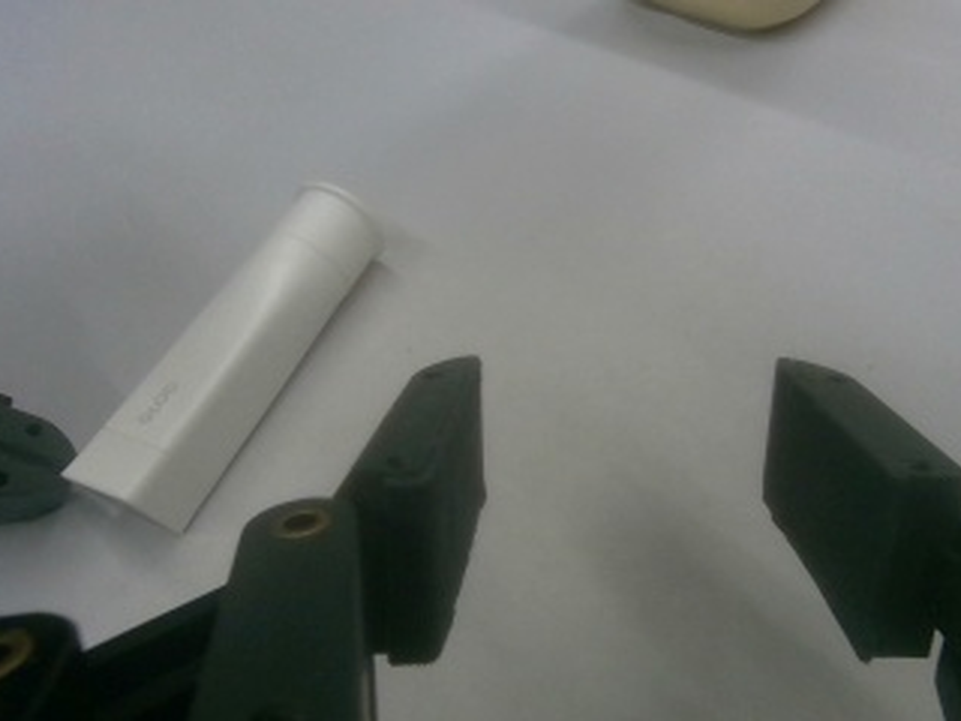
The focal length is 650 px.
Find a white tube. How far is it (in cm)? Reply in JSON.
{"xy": [154, 461], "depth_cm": 13.1}
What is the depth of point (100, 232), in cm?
20.8
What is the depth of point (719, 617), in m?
0.123
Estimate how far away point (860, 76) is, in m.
0.221
